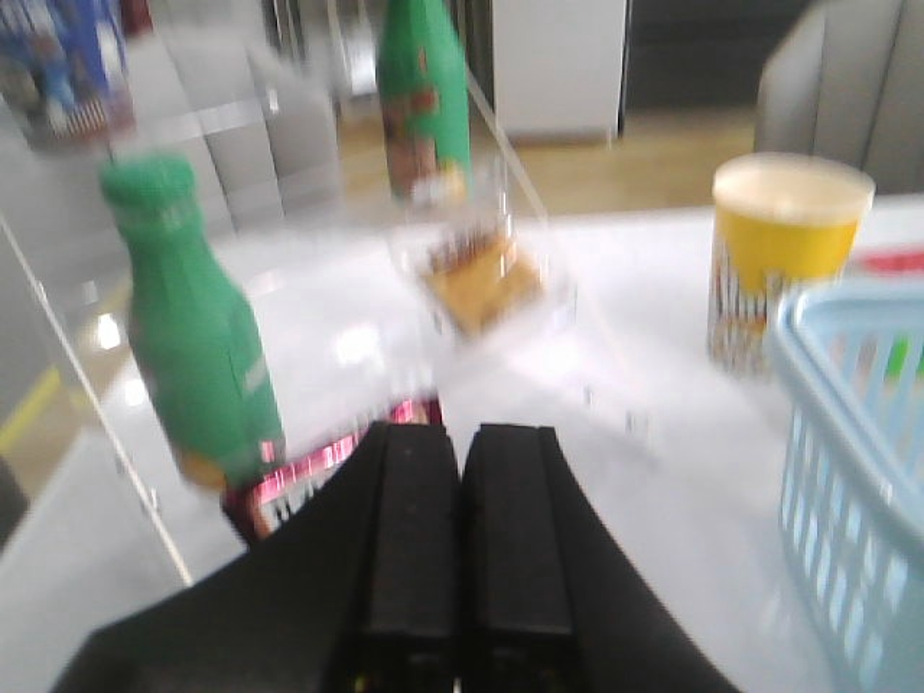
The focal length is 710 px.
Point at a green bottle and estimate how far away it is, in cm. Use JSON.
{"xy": [194, 338], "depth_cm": 36.9}
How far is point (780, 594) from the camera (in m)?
0.466
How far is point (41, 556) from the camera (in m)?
0.531
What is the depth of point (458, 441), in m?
0.608
